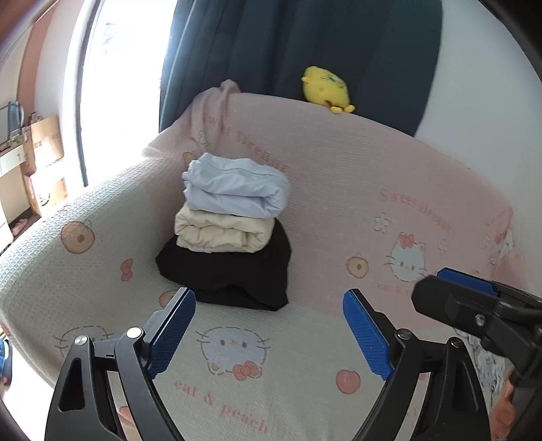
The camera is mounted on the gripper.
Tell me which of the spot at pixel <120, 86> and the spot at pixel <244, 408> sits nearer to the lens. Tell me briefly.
Looks like the spot at pixel <244, 408>.

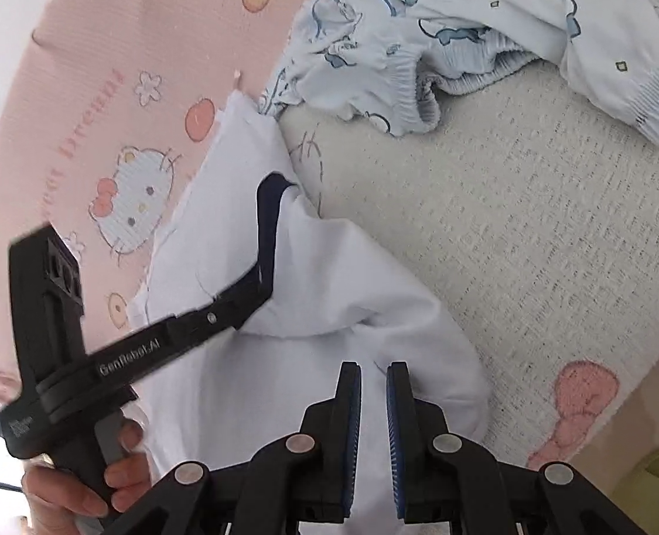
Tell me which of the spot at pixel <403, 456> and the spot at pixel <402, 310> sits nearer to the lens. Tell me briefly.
Looks like the spot at pixel <403, 456>.

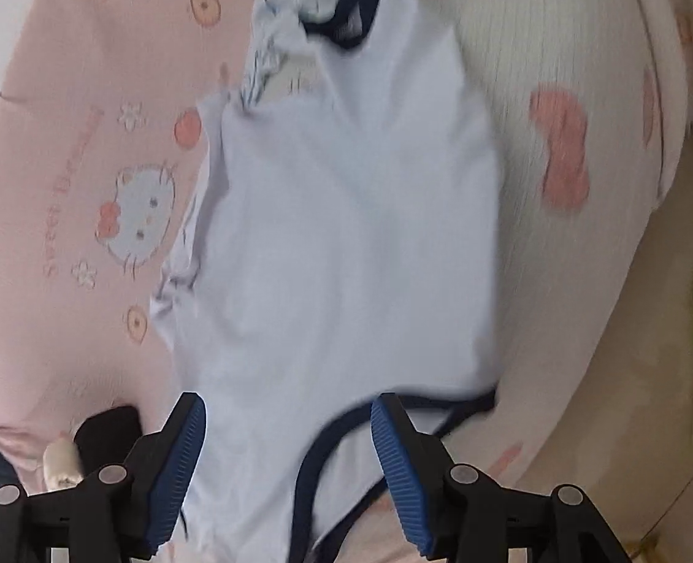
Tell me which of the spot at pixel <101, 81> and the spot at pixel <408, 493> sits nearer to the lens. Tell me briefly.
Looks like the spot at pixel <408, 493>.

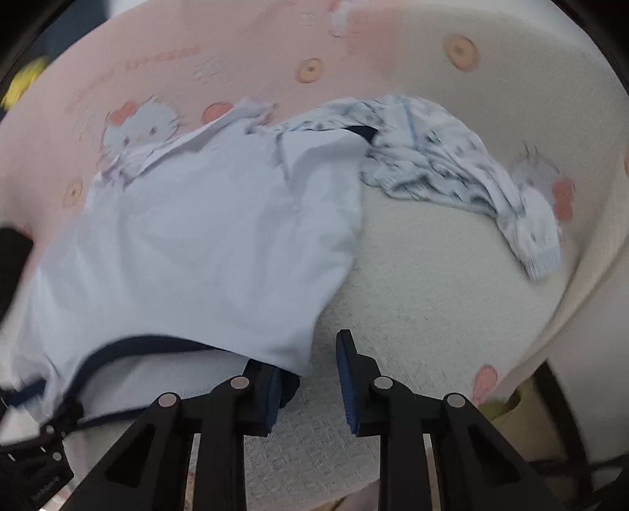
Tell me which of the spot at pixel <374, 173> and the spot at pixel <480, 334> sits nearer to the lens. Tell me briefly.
Looks like the spot at pixel <480, 334>.

